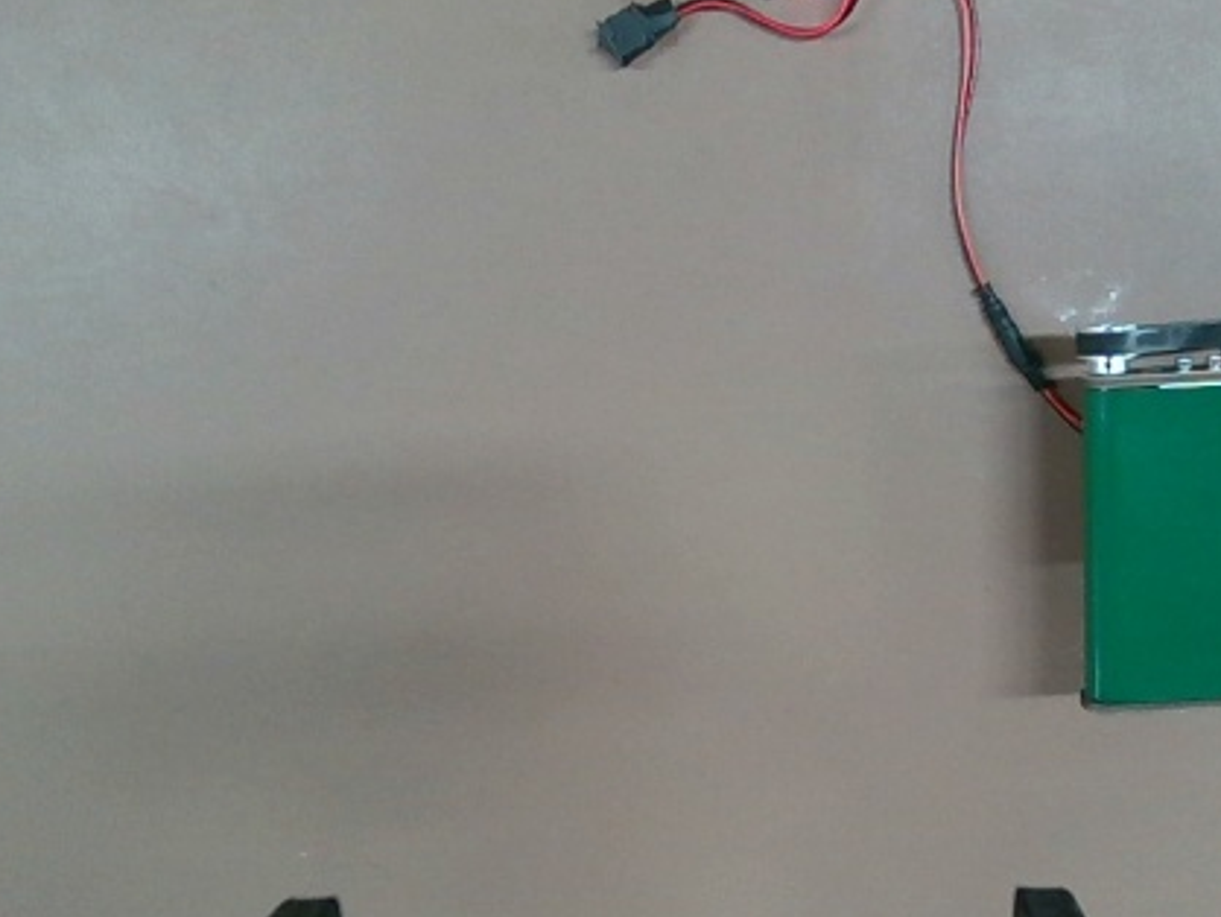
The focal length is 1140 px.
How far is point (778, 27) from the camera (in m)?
0.530
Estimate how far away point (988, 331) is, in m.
0.561
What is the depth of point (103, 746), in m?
0.612
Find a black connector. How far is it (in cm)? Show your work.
Location: (626, 33)
Edges: (605, 51), (670, 2)
Size in the image = √((670 - 605)² + (51 - 2)²) = 81 px
True size ≈ 3.8 cm
Distance = focal length × true size / size in the image = 1140 × 3.8 / 81 = 53.5 cm
